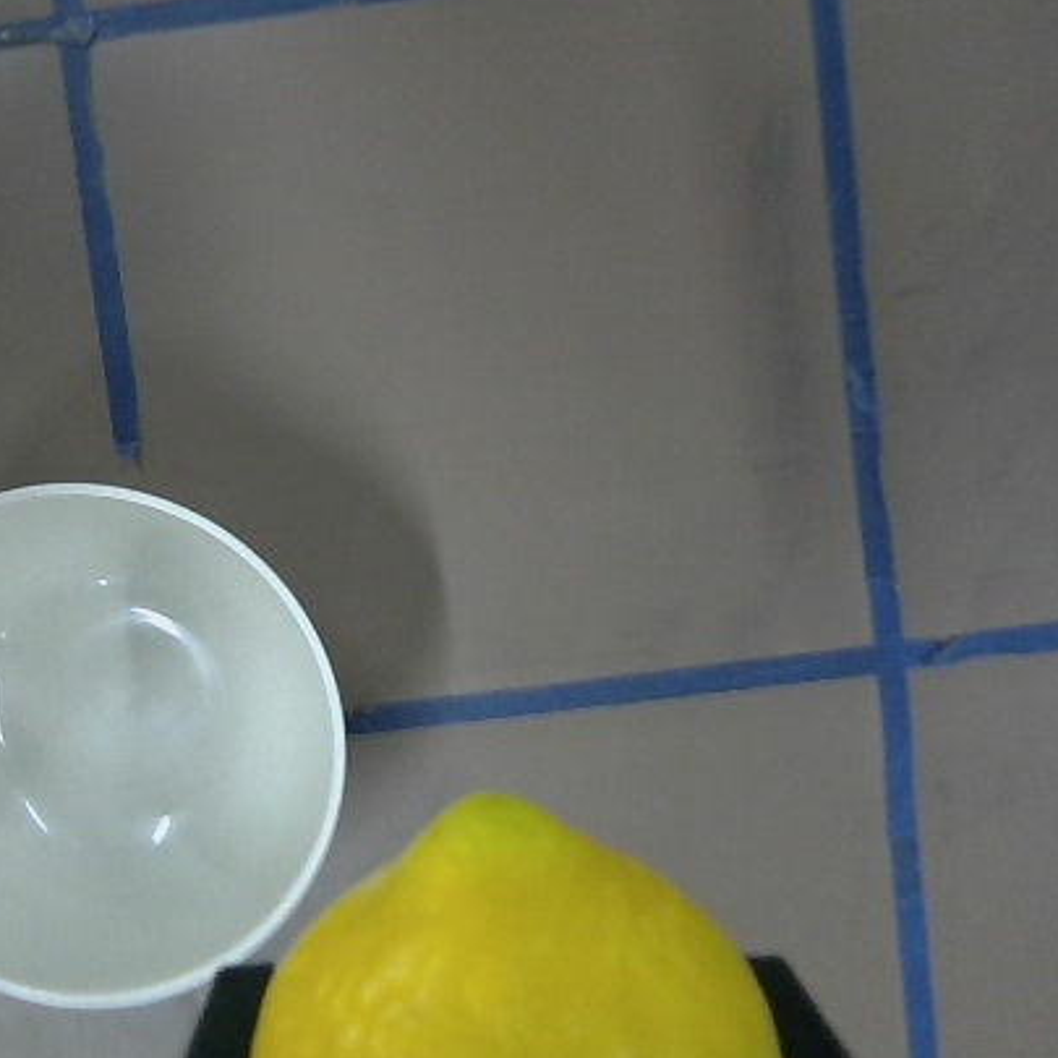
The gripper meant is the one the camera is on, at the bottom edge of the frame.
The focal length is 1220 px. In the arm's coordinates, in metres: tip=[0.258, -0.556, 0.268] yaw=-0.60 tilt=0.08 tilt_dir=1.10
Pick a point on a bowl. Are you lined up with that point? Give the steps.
Bowl: pixel (84, 717)
Going straight down, the gripper lands at: (453, 726)
Gap right in the picture ≈ -0.125 m
Gap up in the picture ≈ 0.006 m
Picture right, in the arm's axes = (cos(yaw), sin(yaw)) = (cos(-0.60), sin(-0.60)) = (0.825, -0.565)
Picture up, in the arm's axes = (-sin(yaw), cos(yaw)) = (0.565, 0.825)
Move = gap right × picture right + gap up × picture up = -0.125 × (0.825, -0.565) + 0.006 × (0.565, 0.825) = (-0.100, 0.076) m
New position = tip + move = (0.258, -0.556) + (-0.100, 0.076) = (0.158, -0.480) m
Length of the move = √((-0.100)² + 0.076²) = 0.126 m
Lined up (within 0.02 m)? 0.126 ≥ 0.02, so no
